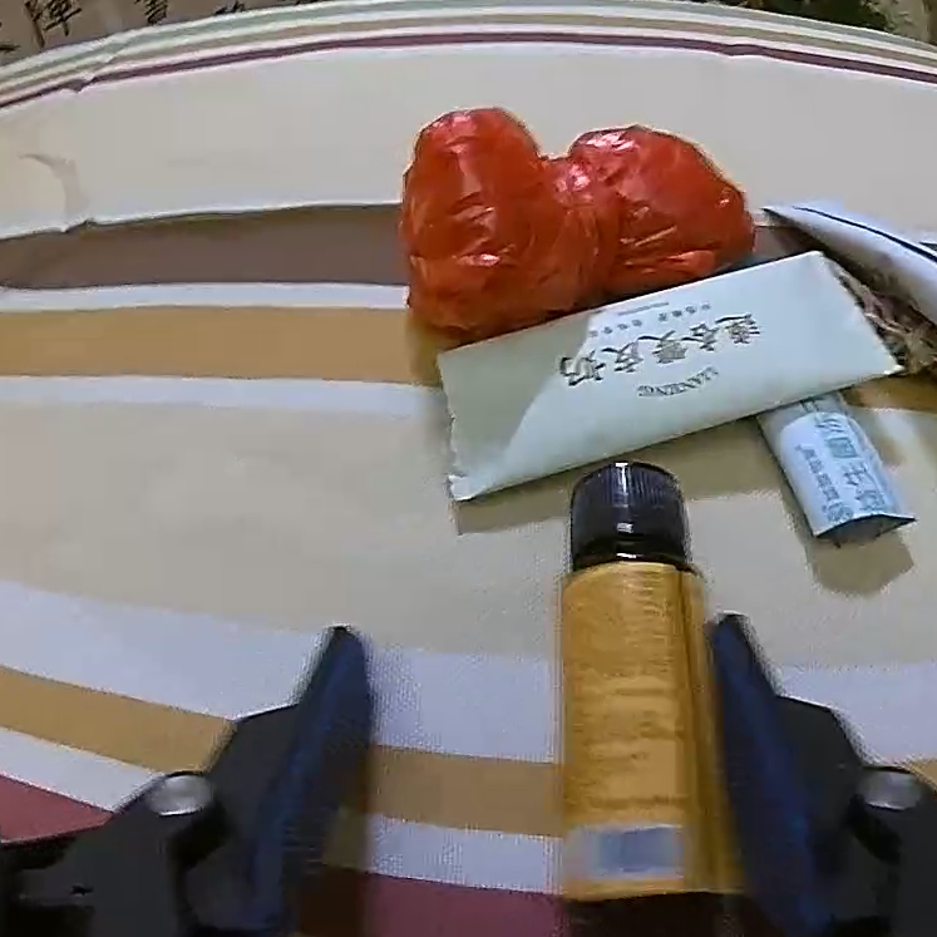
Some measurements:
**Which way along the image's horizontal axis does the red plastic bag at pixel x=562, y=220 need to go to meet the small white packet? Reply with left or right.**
right

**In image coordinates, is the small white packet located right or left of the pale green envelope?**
right

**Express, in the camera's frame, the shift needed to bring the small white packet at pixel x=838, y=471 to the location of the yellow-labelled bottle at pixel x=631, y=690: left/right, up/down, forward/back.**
left 42 mm, then down 29 mm, then back 31 mm

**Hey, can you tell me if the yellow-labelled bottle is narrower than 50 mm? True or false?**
true

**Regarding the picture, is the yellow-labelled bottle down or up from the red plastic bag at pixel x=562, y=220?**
down

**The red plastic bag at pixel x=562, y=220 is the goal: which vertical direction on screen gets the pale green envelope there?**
up

